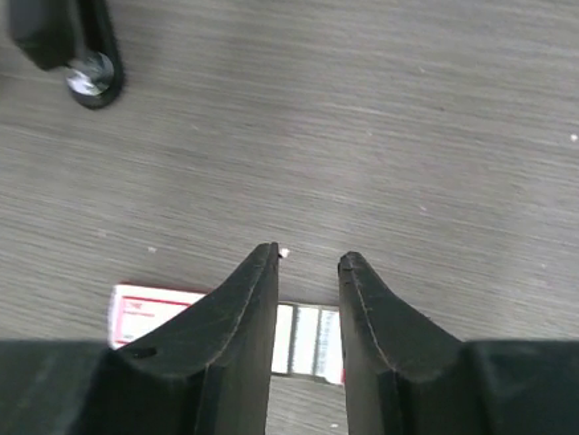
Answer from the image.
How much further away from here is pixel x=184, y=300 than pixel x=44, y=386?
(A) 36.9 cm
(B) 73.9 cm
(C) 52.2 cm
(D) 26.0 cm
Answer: (D)
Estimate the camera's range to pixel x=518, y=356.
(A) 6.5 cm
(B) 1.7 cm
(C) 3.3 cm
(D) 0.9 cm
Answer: (C)
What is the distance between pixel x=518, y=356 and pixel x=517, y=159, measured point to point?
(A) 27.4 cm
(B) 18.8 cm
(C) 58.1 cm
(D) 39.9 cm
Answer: (A)
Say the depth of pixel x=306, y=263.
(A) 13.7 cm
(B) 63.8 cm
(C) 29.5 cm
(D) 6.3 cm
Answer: (C)
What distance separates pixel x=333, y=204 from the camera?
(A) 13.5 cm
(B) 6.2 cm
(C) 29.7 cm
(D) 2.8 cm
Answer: (C)
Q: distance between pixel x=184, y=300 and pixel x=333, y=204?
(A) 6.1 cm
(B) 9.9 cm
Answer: (B)
